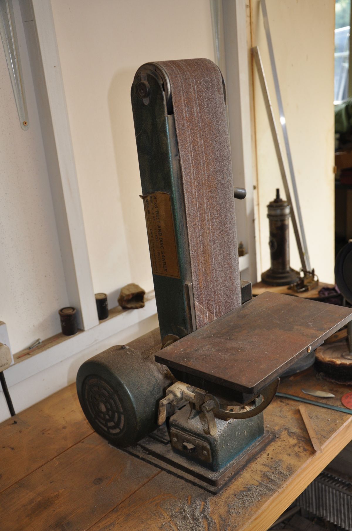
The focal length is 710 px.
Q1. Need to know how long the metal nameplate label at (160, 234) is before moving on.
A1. 0.16 meters

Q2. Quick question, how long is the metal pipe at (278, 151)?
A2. 0.67 meters

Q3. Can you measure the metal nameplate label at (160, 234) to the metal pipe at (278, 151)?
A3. 0.92 meters

